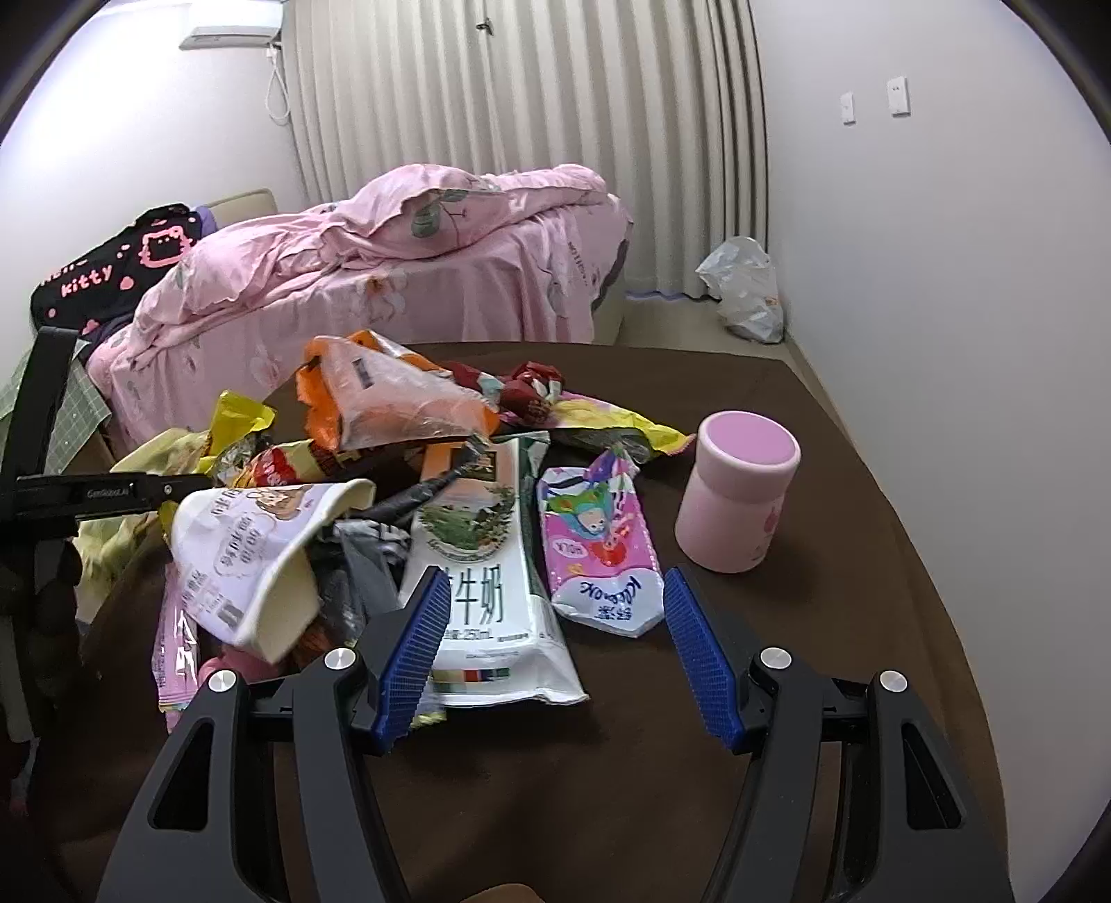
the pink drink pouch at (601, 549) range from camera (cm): 21.1
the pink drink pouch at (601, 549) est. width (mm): 50
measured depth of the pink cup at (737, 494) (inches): 6.8
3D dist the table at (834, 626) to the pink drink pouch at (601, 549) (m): 0.126
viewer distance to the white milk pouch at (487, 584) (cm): 16.5
